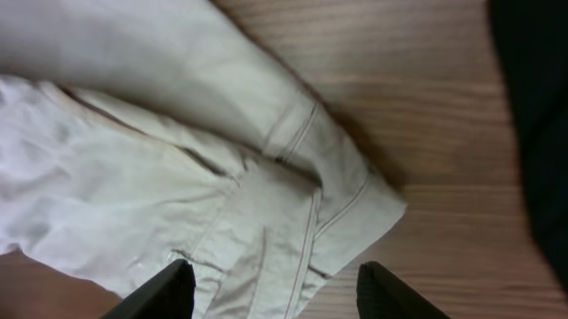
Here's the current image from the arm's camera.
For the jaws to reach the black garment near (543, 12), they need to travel 6.4 inches right, 2.8 inches up and 5.7 inches forward.
